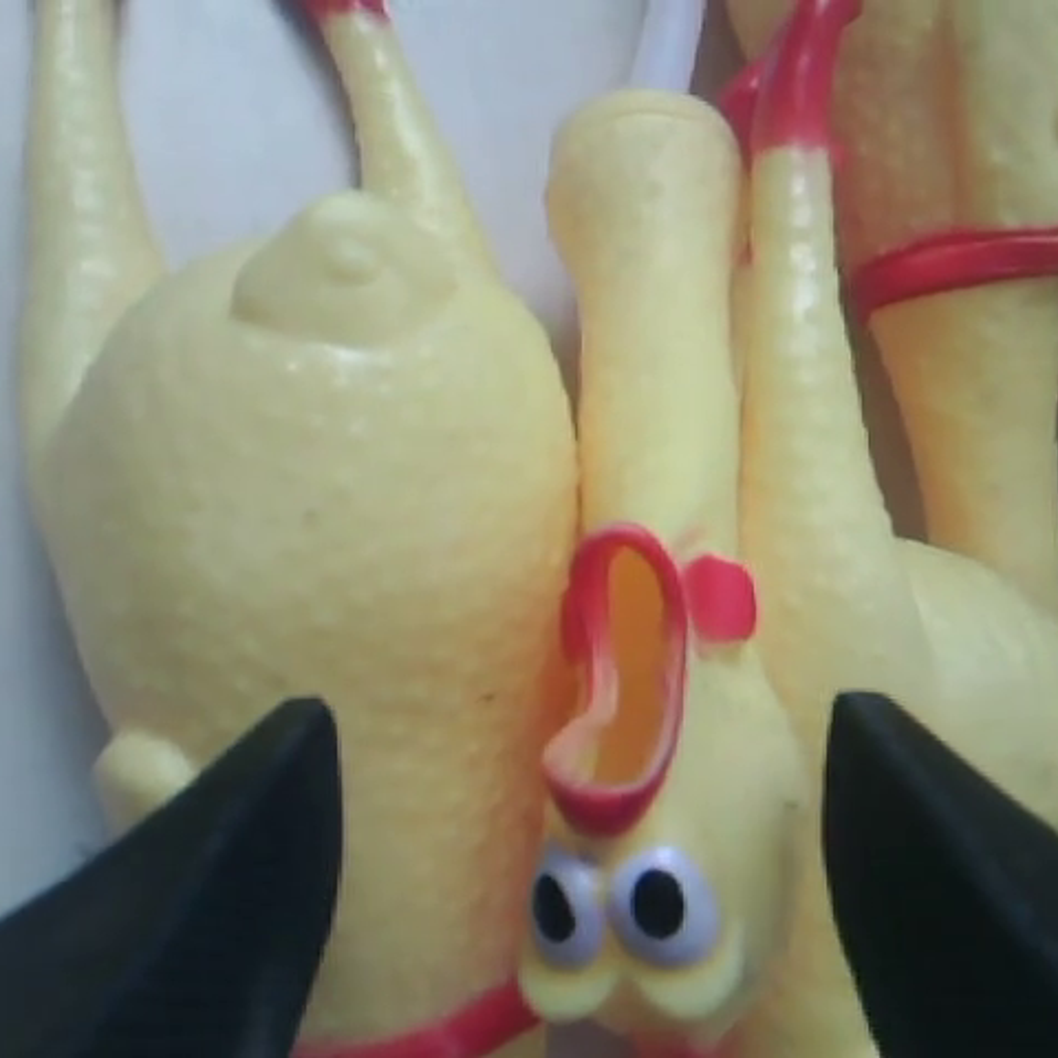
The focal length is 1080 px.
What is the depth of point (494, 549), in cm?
14.3
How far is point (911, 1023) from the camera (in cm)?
9.8
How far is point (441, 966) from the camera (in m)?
0.149
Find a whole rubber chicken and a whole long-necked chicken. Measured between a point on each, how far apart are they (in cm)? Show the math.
Whole rubber chicken: at (303, 435), depth: about 13.2 cm
Whole long-necked chicken: at (316, 483), depth: about 13.2 cm
Difference in the image plane: about 0.6 cm
Depth difference = 13.2 - 13.2 = 0.0 cm
Distance = sqrt(difference in the image plane^2 + depth difference^2) = sqrt(0.6^2 + 0.0^2) = 0.6 cm
